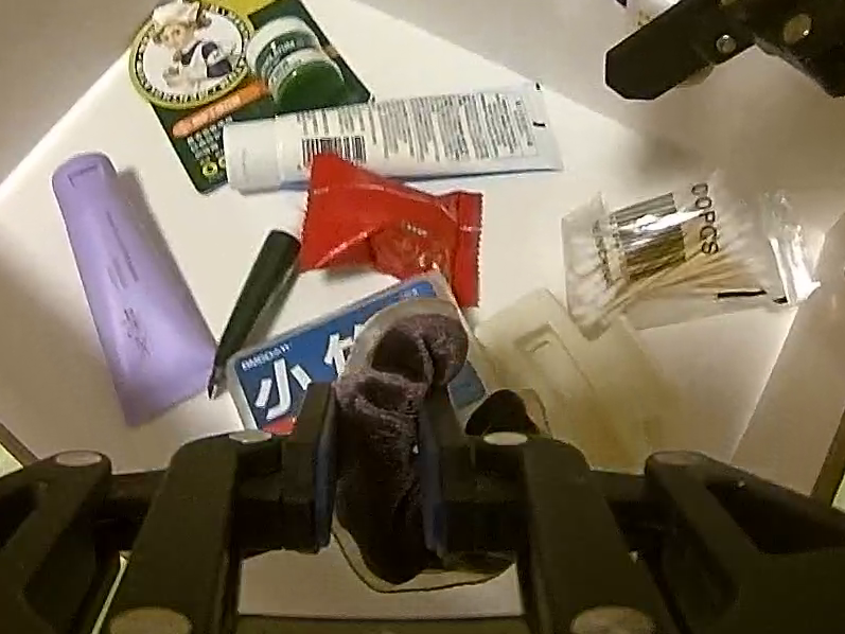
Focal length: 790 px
1. In which direction, leftward or rightward from the camera, would a sideways sweep of the red wrapper bring it into contact with the purple tube located at [154, 335]?
leftward
2. If the photo is trimmed a little at a time from the top, which of the purple tube located at [154, 335] or the red wrapper gets cut off first?
the red wrapper
3. Compared with the left side of the image, does the right side show less or more of the purple tube located at [154, 335]?
less
4. If rows were numbered upward starting from the bottom edge, which of the purple tube located at [154, 335] or the red wrapper would be in a higher-numbered row?
the red wrapper
5. If a vertical crop line were drawn between the red wrapper and the white tube located at [490, 128], which side, left or right, should you keep to retain the white tube located at [490, 128]?
right
